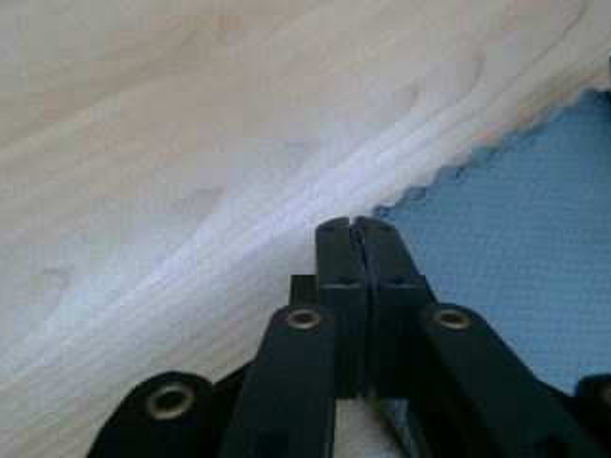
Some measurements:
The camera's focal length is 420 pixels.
How far is pixel (8, 367) from where the picture was taken in cm?
About 11.3 cm
Estimate depth: pixel (165, 275). Use cm.
About 12.4 cm
Determine the distance from pixel (25, 294) to pixel (140, 287). Use cm.
About 3.2 cm
Taking depth into account, what's the distance between pixel (165, 275) and pixel (518, 346) in cm?
About 10.0 cm
